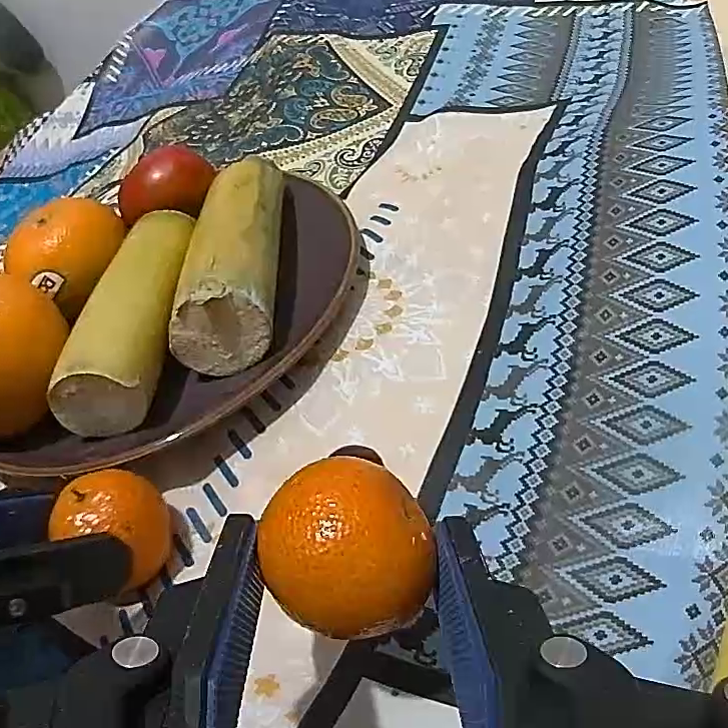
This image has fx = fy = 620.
### Hey, how wide's the big orange at pixel (345, 538)?
0.031 meters

### What's the depth to the brown plate?
0.239 meters

### What's the depth of the patchwork cover in this frame?
0.175 meters

